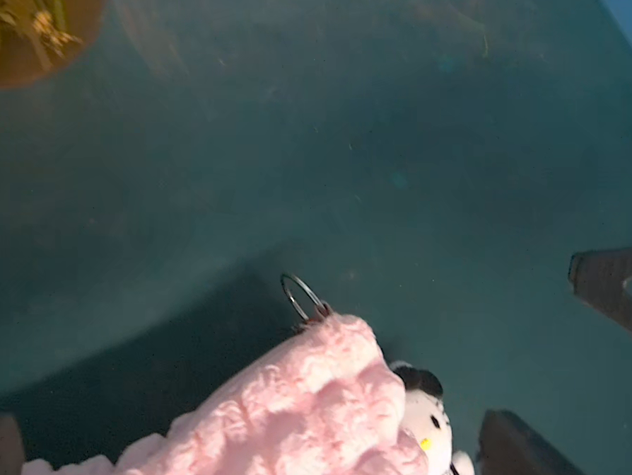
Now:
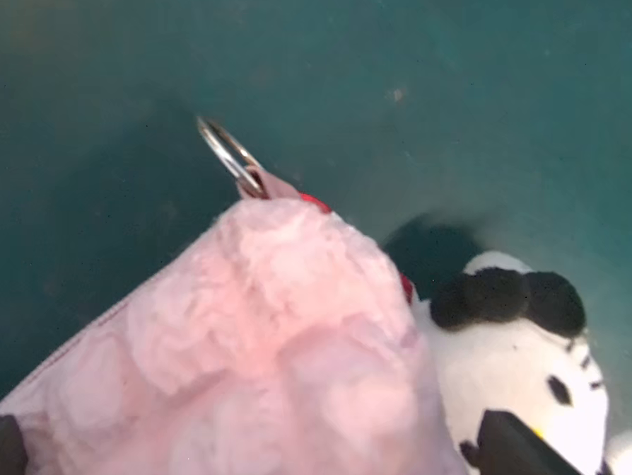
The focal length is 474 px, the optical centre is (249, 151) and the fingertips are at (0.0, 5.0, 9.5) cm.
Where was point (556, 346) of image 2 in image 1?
[432, 402]
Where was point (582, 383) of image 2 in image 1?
[442, 420]
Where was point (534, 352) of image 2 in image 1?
[424, 404]
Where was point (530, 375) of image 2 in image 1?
[424, 414]
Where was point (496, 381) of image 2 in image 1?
[409, 415]
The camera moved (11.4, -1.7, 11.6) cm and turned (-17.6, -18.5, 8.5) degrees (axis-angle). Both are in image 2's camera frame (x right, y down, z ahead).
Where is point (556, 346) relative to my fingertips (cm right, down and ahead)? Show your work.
Match in image 1: (432, 402)
Lens distortion: small, but non-square pixels can throw off triangulation
Depth by eye ≈ 11.6 cm
Right of the camera ≈ 7.5 cm
Down from the camera ≈ 4.4 cm
From the fingertips = (right, down, depth) - fingertips = (7.5, 4.4, 11.6) - (0.0, 5.0, 9.5) = (7.5, -0.6, 2.1) cm
Between the fingers? no
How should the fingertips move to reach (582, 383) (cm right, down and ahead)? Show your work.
Match in image 1: (442, 420)
Lens distortion: small, but non-square pixels can throw off triangulation
Depth by eye ≈ 11.4 cm
Right of the camera ≈ 8.0 cm
Down from the camera ≈ 5.2 cm
From the fingertips = (right, down, depth) - fingertips = (8.0, 5.2, 11.4) - (0.0, 5.0, 9.5) = (8.0, 0.2, 1.9) cm
Between the fingers? no
